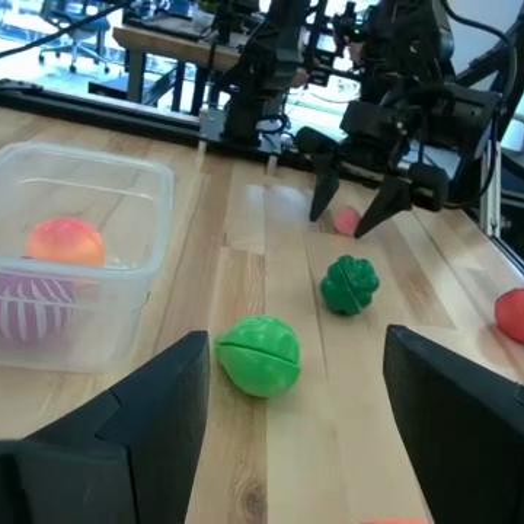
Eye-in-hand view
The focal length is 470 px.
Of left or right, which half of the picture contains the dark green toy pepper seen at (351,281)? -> right
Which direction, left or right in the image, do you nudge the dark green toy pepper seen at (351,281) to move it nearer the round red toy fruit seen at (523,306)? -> right
